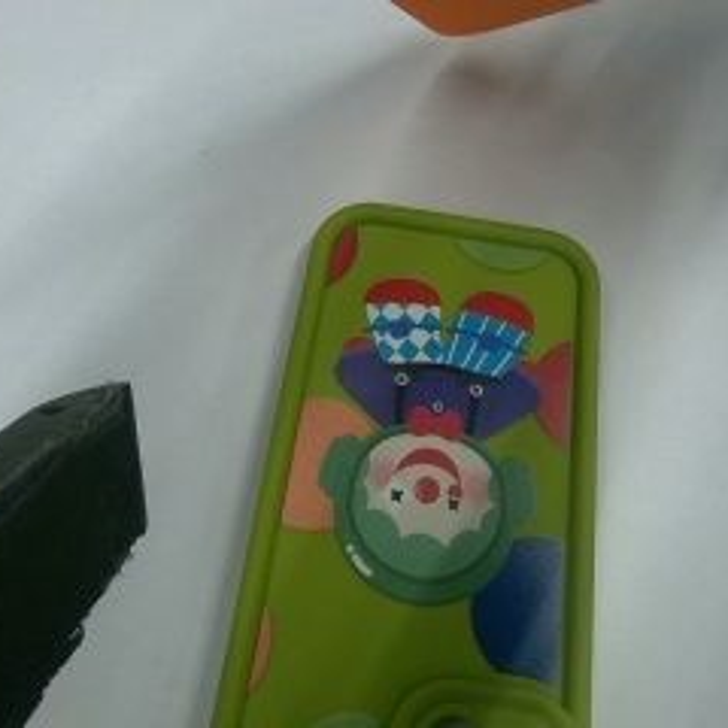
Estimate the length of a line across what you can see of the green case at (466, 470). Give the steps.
Real size ≈ 7.4 cm
Opposite edges: (268, 466), (592, 473)
Size in the image = √((592 - 268)² + (473 - 466)²) = 324 px
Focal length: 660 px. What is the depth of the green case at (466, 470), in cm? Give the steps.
Distance from the camera = focal length × real size / size in the image = 660 × 7.4 / 324 = 15.1 cm
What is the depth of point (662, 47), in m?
0.22
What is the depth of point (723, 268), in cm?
19.1
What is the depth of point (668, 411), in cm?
17.3
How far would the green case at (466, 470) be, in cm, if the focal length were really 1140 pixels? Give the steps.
Distance from the camera = focal length × real size / size in the image = 1140 × 7.4 / 324 = 26.0 cm
